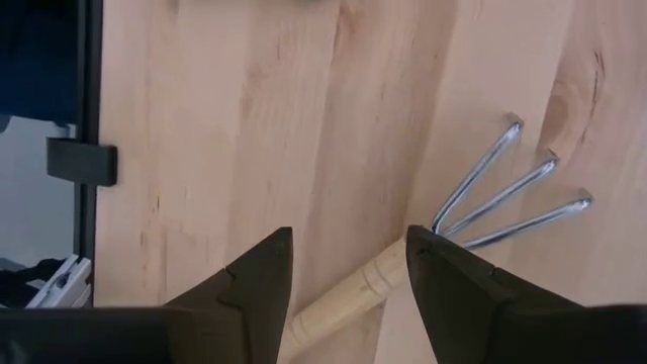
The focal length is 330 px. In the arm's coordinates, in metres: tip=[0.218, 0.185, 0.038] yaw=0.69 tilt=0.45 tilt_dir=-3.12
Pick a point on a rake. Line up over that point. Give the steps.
Rake: at (494, 201)
Spot straight below the gripper: (380, 215)
Gap right in the picture ≈ 0.048 m
Gap up in the picture ≈ 0.008 m
Picture right, in the arm's axes = (cos(yaw), sin(yaw)) = (cos(0.69), sin(0.69)) = (0.771, 0.637)
Picture up, in the arm's axes = (-sin(yaw), cos(yaw)) = (-0.637, 0.771)
Move = gap right × picture right + gap up × picture up = 0.048 × (0.771, 0.637) + 0.008 × (-0.637, 0.771) = (0.032, 0.037) m
Goal = tip + move = (0.218, 0.185) + (0.032, 0.037) = (0.250, 0.222) m
Length of the move = √(0.032² + 0.037²) = 0.049 m
Lined up before moving (within 0.02 m)? 0.049 ≥ 0.02, so no
